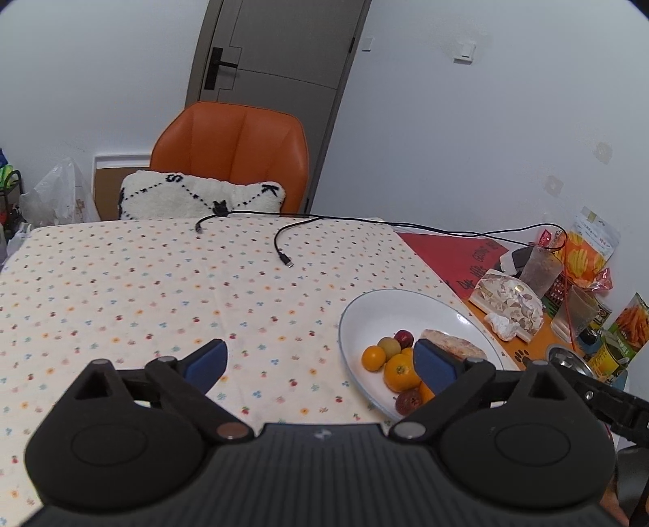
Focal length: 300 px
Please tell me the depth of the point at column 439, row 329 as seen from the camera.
36.2 cm

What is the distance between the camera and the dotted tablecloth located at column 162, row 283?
32.8 cm

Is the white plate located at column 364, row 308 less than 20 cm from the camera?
no

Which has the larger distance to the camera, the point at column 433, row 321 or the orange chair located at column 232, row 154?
the orange chair located at column 232, row 154

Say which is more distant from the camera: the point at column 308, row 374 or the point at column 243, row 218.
the point at column 243, row 218

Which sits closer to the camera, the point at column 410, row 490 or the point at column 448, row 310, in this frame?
the point at column 410, row 490

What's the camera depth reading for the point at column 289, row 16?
115.9 cm

